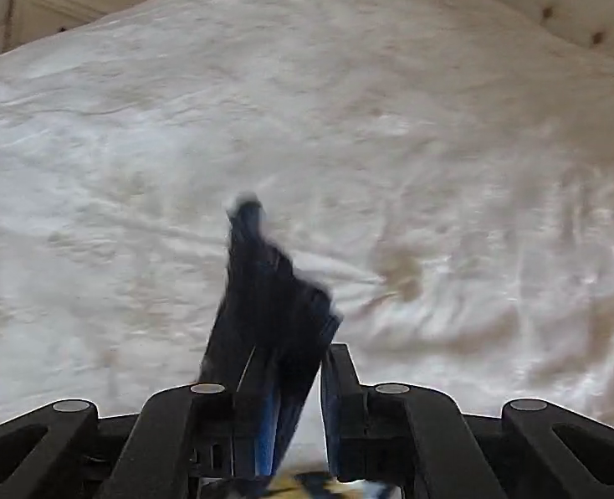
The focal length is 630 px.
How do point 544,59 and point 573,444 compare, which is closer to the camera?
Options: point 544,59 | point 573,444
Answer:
point 573,444
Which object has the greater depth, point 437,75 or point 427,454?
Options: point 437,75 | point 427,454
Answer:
point 437,75
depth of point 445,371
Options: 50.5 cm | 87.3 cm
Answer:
50.5 cm
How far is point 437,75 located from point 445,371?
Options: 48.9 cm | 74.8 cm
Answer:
74.8 cm
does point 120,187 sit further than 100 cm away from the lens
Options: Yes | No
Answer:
No
